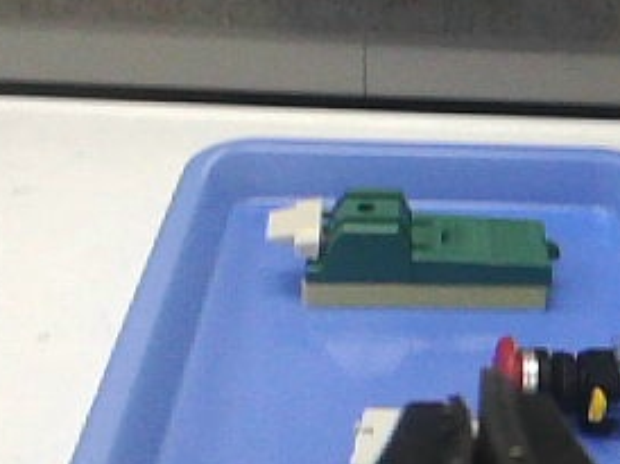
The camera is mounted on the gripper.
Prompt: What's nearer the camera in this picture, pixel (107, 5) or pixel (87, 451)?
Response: Pixel (87, 451).

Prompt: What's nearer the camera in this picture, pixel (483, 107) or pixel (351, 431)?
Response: Pixel (351, 431).

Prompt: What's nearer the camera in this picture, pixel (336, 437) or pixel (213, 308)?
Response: Pixel (336, 437).

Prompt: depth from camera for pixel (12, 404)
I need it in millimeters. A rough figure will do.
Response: Roughly 507 millimetres.

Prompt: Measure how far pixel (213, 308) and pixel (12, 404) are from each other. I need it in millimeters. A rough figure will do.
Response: Roughly 100 millimetres.

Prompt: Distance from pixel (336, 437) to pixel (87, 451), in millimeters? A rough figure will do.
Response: Roughly 101 millimetres.

